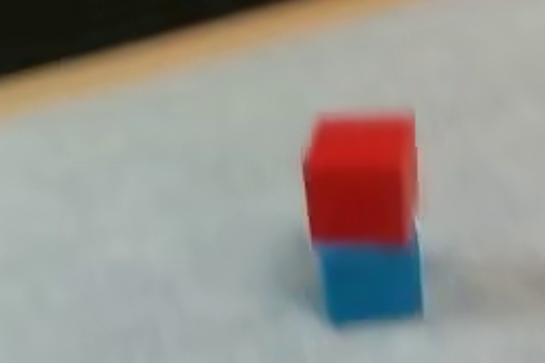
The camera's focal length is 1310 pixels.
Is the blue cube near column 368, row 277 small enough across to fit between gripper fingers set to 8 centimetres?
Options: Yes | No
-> Yes
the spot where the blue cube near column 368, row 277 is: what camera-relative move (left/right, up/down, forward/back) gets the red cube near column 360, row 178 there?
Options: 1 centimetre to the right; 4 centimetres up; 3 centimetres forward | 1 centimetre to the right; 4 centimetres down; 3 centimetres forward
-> 1 centimetre to the right; 4 centimetres down; 3 centimetres forward
